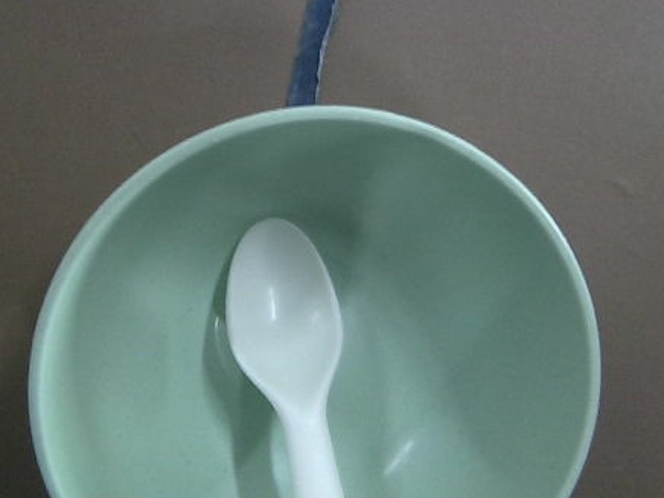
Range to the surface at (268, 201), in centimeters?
about 19.9 centimeters
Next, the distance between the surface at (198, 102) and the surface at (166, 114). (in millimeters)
about 10 millimeters
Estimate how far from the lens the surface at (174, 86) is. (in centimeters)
about 20.6 centimeters
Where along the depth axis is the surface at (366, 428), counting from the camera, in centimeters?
about 22.2 centimeters
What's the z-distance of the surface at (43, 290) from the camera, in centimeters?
about 21.2 centimeters
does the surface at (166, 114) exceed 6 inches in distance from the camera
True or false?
true
